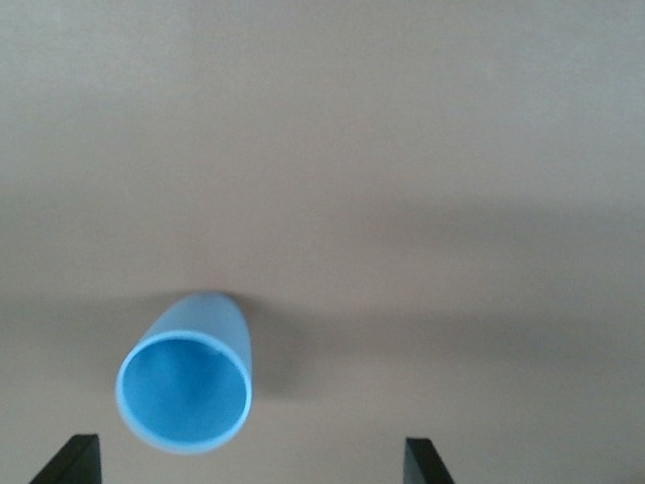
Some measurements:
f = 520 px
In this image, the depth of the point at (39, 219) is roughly 367 mm.
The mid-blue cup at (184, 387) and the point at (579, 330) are 301 mm apart.
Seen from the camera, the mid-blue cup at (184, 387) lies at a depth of 358 mm.
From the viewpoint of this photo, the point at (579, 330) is 404 mm away.
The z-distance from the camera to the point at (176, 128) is 355 mm.
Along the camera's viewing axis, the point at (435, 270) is 388 mm out.
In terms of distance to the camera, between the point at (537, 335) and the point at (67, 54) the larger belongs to the point at (537, 335).
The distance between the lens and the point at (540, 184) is 374 mm.
